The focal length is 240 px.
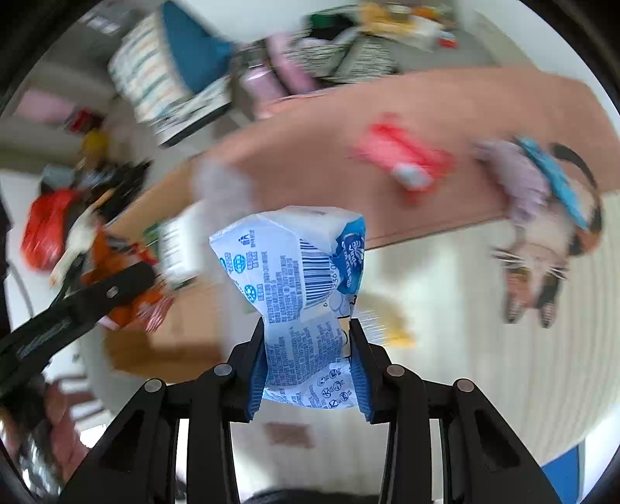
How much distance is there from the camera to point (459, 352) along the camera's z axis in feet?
0.76

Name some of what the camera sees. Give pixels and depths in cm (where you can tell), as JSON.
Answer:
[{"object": "red packet", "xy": [403, 163], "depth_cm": 23.2}, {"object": "pink mat", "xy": [446, 101], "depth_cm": 23.5}, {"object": "plush cat toy", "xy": [543, 217]}]

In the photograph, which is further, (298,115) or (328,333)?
(298,115)

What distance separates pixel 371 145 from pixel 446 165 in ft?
0.32

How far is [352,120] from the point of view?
0.28 meters

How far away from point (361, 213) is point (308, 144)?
124 mm

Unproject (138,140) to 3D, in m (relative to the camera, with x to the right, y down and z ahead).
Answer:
(-1.713, -1.242, 1.733)

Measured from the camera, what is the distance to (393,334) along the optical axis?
0.858 feet

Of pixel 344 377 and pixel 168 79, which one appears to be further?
pixel 168 79

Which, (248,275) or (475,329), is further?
(475,329)

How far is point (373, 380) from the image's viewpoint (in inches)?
2.87

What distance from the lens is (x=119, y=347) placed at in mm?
331

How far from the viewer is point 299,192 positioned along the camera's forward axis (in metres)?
0.30

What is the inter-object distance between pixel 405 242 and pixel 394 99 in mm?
204

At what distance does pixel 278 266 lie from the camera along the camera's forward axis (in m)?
0.10

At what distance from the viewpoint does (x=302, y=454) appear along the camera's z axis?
29.7 centimetres

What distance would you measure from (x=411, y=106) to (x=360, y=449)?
1.619 ft

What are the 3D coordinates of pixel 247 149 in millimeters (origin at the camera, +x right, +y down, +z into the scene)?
(-93, -175, 333)
